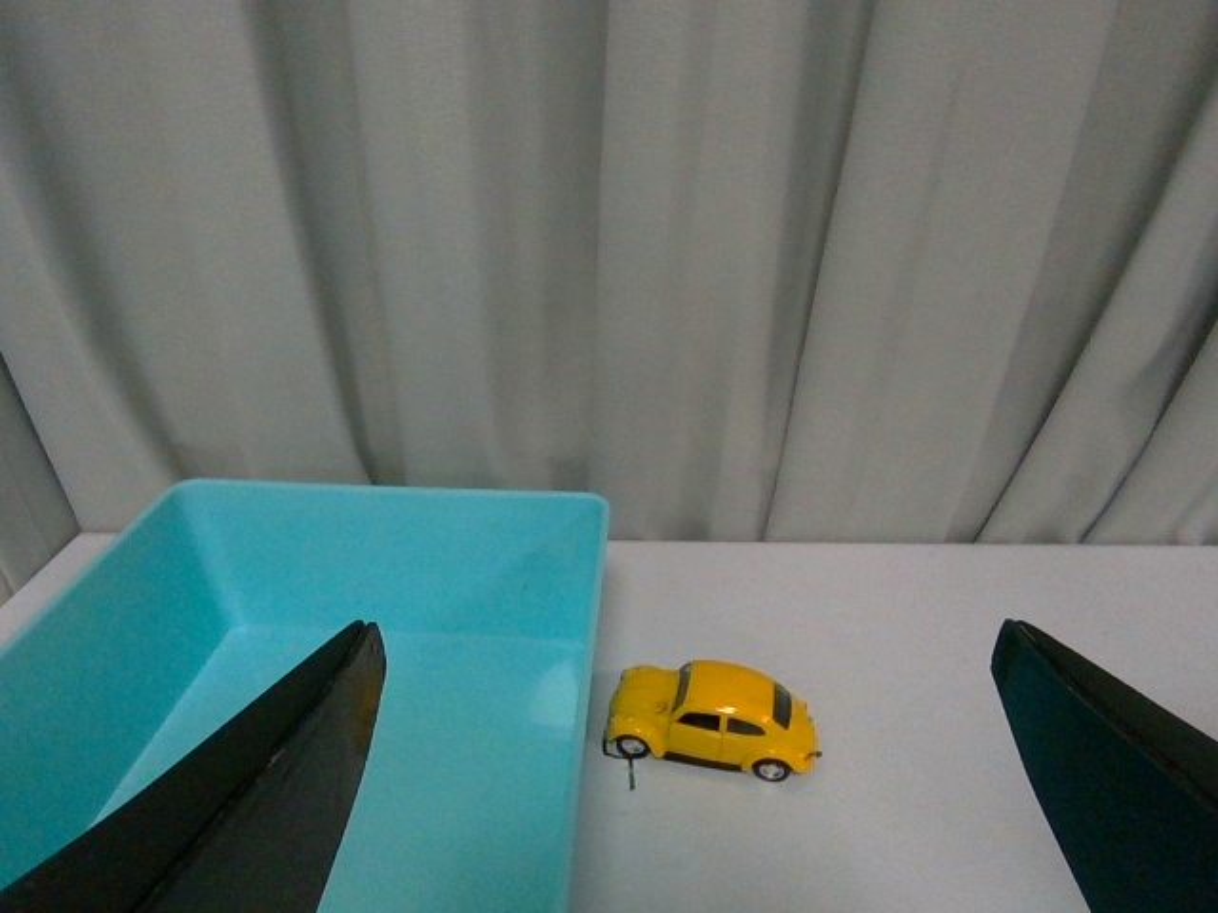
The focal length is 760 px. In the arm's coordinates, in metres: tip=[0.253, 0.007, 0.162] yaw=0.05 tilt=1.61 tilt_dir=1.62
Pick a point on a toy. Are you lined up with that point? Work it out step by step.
Toy: pixel (716, 719)
Where the gripper would land if it went straight down: below the picture
Gap right in the picture ≈ 0.049 m
Gap up in the picture ≈ 0.190 m
Picture right, in the arm's axes = (cos(yaw), sin(yaw)) = (cos(0.05), sin(0.05)) = (0.999, 0.050)
Picture up, in the arm's axes = (-sin(yaw), cos(yaw)) = (-0.050, 0.999)
Move = gap right · picture right + gap up · picture up = 0.049 · (0.999, 0.050) + 0.190 · (-0.050, 0.999) = (0.039, 0.192) m
New position = tip + move = (0.253, 0.007) + (0.039, 0.192) = (0.292, 0.199) m
Length of the move = √(0.039² + 0.192²) = 0.196 m
Lined up (within 0.02 m)? 0.196 ≥ 0.02, so no
